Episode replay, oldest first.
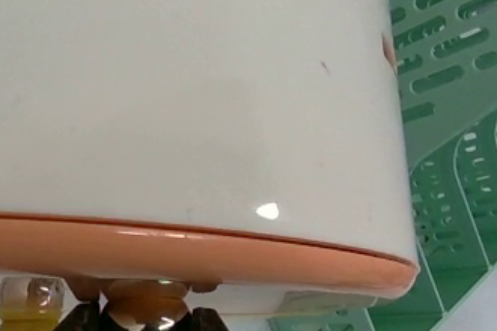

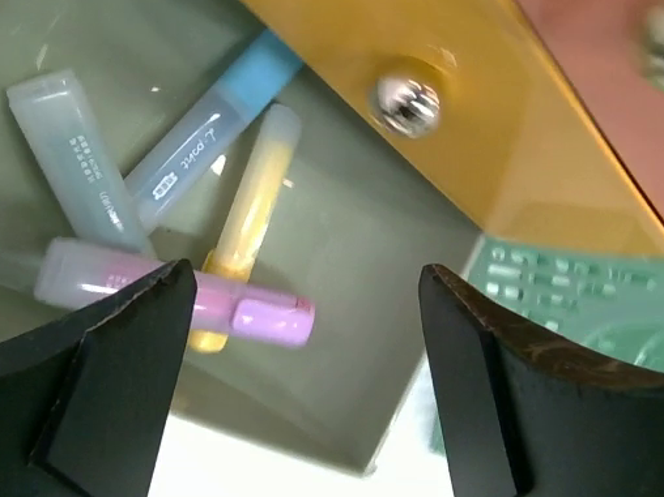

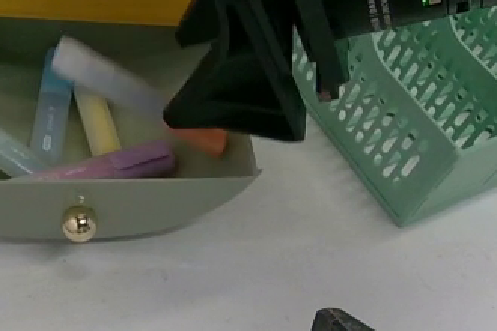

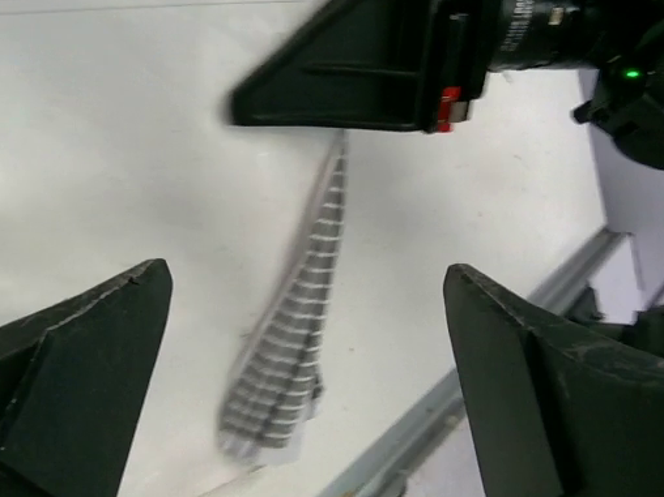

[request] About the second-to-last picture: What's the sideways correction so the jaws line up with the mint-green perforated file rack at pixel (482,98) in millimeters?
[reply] 243 millimeters to the right
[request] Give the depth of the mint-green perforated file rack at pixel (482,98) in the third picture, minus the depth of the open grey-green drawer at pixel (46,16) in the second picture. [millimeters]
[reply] 278 millimeters
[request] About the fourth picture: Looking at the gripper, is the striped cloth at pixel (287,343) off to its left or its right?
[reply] Left
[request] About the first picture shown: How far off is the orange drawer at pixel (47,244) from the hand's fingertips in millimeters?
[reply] 60 millimeters
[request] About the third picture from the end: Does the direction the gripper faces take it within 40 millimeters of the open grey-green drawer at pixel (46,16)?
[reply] No
